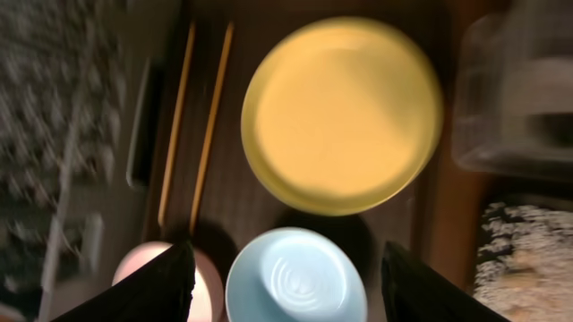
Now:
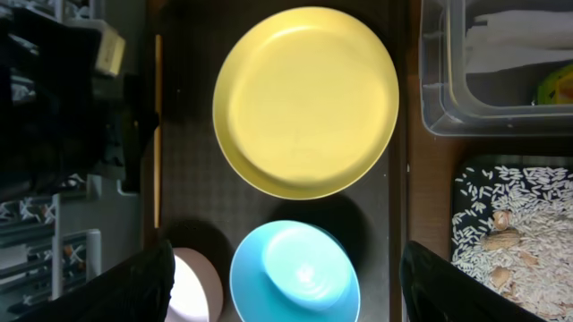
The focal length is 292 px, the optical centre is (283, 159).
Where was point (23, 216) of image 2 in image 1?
[12, 192]
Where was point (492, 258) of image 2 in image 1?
[509, 296]
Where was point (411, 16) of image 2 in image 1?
[453, 50]
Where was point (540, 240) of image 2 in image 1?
[558, 283]
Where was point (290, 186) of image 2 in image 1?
[311, 198]
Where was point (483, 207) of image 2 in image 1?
[503, 244]
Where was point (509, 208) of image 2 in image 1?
[530, 249]
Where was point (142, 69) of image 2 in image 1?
[170, 59]
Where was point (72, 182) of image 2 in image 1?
[84, 163]
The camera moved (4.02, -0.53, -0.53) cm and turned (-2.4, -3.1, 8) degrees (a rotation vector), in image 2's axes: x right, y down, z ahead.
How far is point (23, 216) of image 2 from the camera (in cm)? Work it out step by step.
Same point in image 1: (12, 192)
Lens distortion: small
Without the rotation = (12, 192) rotated by (2.4, 3.1, -8) degrees = (47, 213)
Shift in x = 47 - 23 = 24 px
Pixels from centre = 47 - 283 = -236 px
Depth = (focal length * move right - pixels from centre * move ahead) / shift = (292 * 4.02 - (-236) * (-0.53)) / 24 = (1173.84 - 125.08) / 24 = 1048.76 / 24 = 43.7 cm
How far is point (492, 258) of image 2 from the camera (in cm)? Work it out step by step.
Same point in image 1: (509, 296)
Lens distortion: small
Without the rotation = (509, 296) rotated by (2.4, 3.1, -8) degrees = (548, 253)
Shift in x = 548 - 492 = 56 px
Pixels from centre = 548 - 283 = 265 px
Depth = (focal length * move right - pixels from centre * move ahead) / shift = (292 * 4.02 - 265 * (-0.53)) / 56 = (1173.84 - (-140.45)) / 56 = 1314.29 / 56 = 23.5 cm
